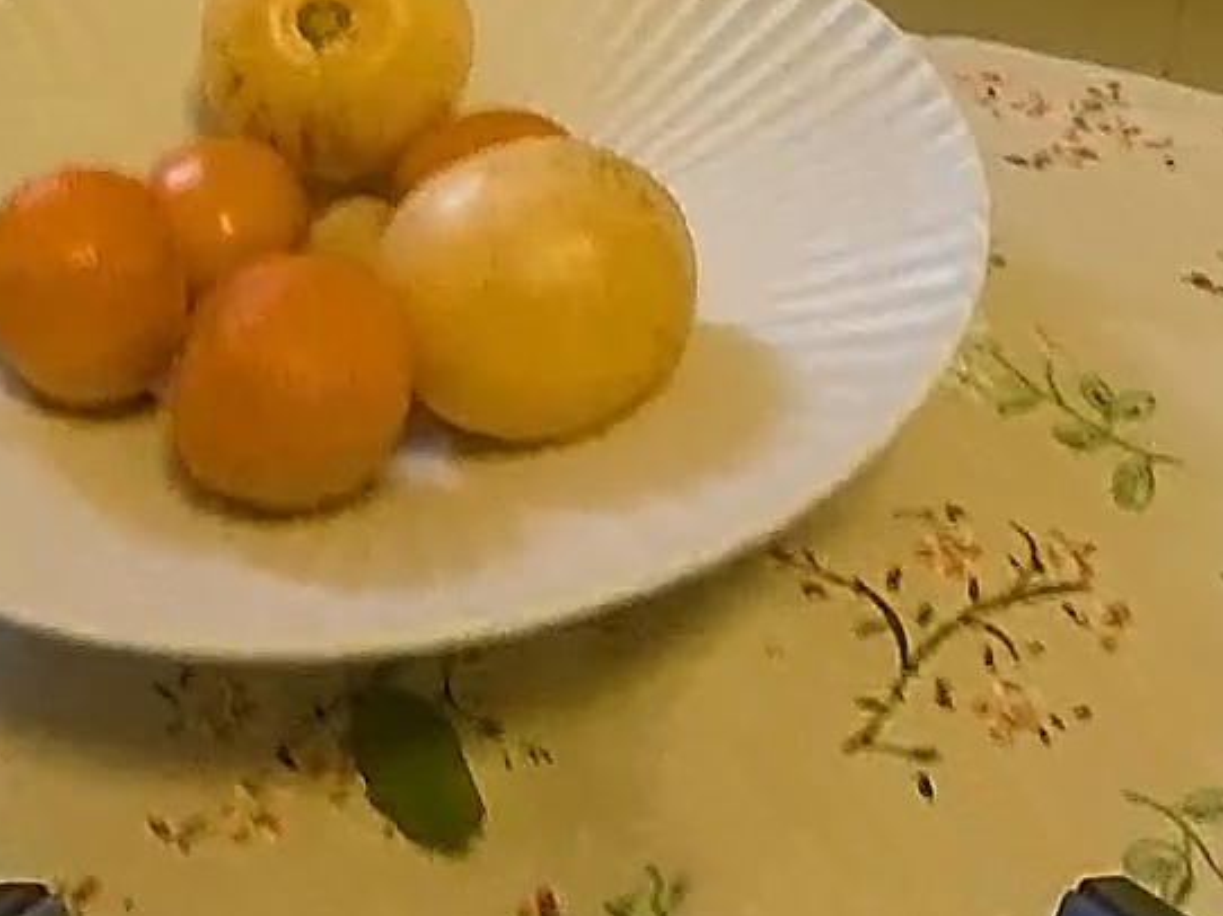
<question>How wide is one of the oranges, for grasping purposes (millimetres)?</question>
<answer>35 millimetres</answer>
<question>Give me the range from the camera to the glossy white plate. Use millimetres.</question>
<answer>303 millimetres</answer>
